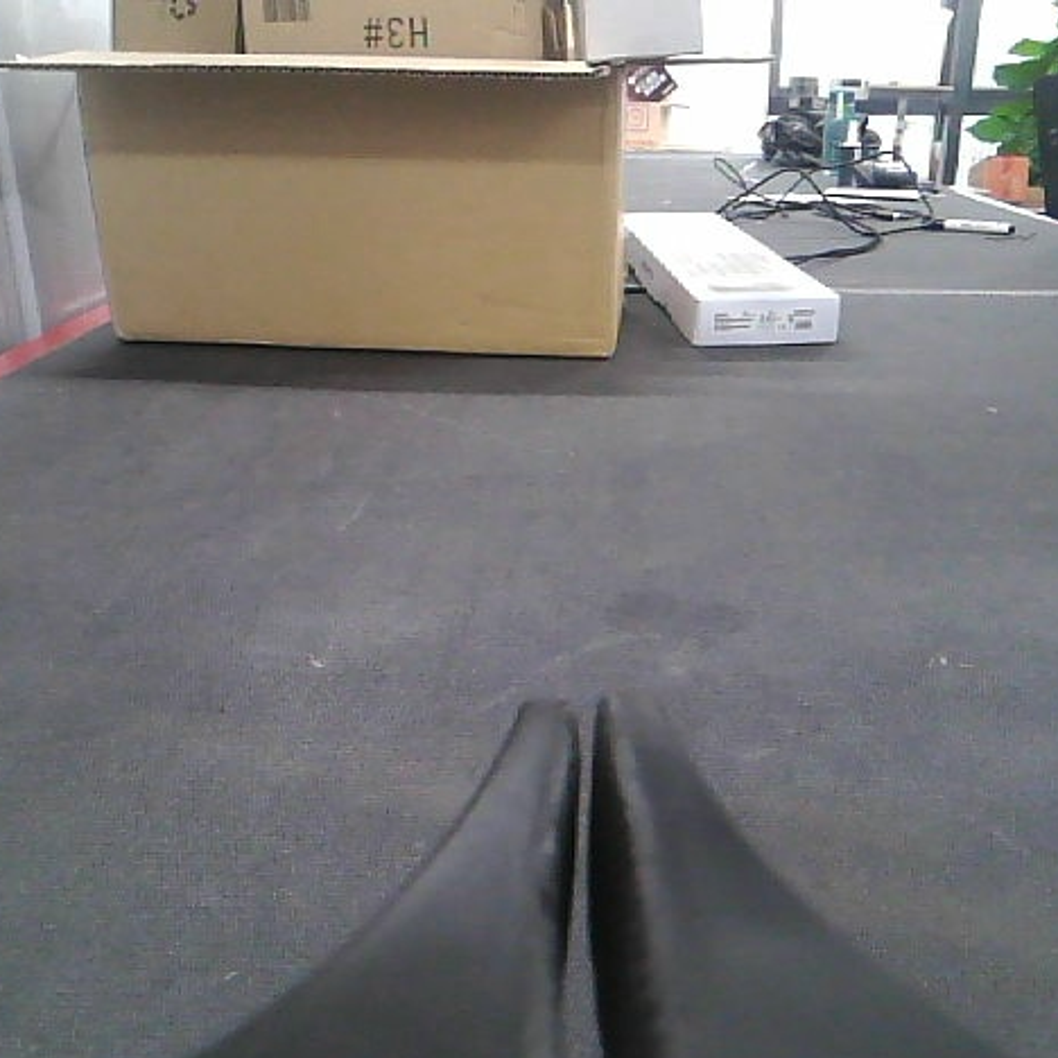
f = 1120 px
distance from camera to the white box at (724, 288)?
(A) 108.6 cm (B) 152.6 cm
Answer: A
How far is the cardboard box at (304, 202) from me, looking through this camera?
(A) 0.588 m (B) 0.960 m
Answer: B
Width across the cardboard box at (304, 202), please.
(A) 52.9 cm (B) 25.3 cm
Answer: B
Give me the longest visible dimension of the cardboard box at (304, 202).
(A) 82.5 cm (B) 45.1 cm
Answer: B
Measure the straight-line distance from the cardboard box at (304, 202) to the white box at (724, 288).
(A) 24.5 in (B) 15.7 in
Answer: B
